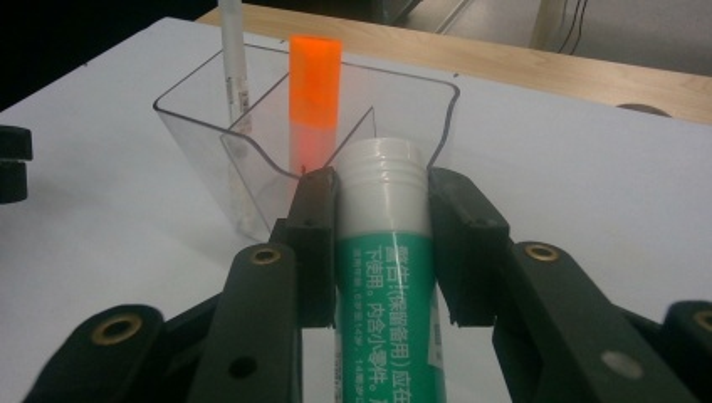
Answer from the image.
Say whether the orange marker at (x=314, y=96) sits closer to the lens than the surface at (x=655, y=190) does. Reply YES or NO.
YES
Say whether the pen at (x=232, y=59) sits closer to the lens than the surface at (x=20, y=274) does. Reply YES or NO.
YES
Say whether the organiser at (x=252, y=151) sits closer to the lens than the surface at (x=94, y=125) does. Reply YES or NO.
YES
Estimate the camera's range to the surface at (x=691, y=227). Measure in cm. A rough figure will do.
about 21 cm
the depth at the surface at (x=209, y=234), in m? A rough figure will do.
about 0.25 m
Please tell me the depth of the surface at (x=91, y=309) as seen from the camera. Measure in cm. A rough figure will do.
about 22 cm
